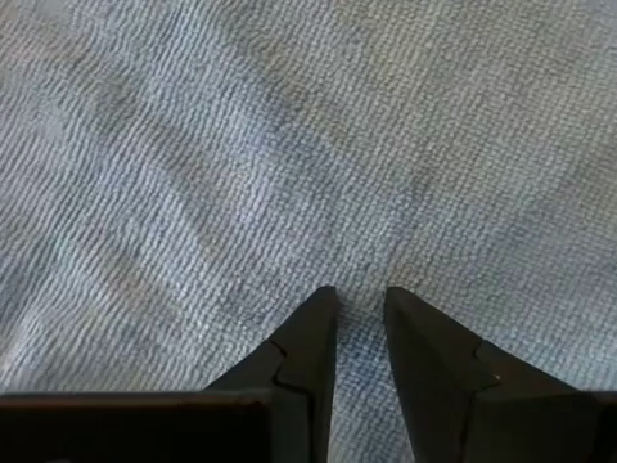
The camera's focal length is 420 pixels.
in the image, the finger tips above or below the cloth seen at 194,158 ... below
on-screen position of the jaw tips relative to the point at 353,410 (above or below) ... above
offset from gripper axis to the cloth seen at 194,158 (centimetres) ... 4.5 to the left; 3.7 up
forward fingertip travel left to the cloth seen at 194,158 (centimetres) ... 1.1
